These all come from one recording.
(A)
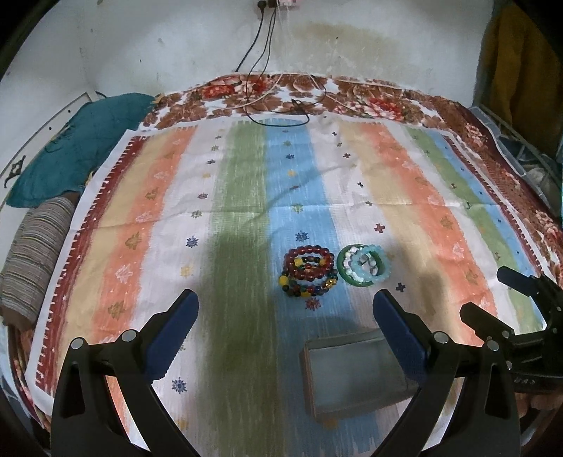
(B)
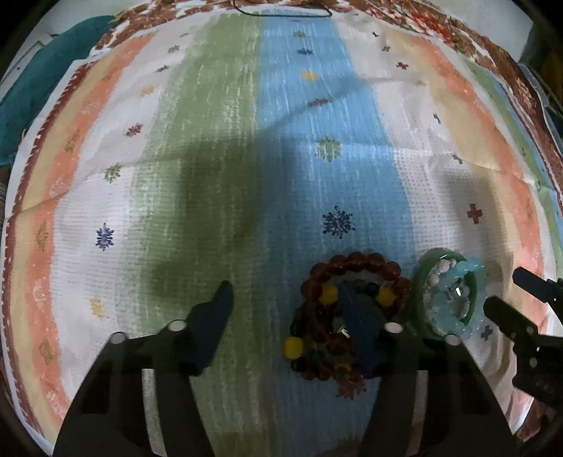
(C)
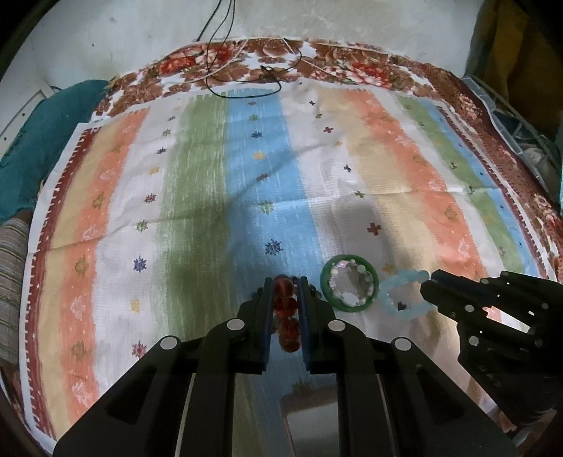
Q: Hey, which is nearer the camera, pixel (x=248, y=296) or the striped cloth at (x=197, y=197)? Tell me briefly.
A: Pixel (x=248, y=296), I think.
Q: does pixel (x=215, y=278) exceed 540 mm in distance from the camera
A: Nope.
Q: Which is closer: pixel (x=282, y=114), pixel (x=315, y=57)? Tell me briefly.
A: I'd say pixel (x=282, y=114).
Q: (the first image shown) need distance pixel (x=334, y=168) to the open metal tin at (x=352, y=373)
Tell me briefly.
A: approx 402 mm
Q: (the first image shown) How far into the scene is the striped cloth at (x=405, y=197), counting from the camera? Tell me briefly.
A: Maybe 419 mm.
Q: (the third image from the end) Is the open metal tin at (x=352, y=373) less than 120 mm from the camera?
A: Nope.
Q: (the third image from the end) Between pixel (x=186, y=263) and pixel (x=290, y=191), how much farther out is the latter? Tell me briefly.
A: Pixel (x=290, y=191) is 106 mm farther back.
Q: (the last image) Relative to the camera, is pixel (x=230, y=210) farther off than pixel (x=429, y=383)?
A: Yep.
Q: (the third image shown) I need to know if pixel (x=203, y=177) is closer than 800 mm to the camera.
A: Yep.
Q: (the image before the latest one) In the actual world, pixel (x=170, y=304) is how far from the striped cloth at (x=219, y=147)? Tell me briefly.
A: I get 122 mm.
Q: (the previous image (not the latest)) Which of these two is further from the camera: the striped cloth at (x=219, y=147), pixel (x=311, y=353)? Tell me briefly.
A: The striped cloth at (x=219, y=147) is the more distant one.
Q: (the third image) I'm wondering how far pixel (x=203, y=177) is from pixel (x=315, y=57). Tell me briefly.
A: About 609 mm apart.
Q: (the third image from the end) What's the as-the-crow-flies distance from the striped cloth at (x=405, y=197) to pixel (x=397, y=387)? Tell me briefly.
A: The distance is about 373 mm.
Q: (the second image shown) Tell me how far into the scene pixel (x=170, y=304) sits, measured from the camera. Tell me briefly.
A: Somewhere near 122 mm.
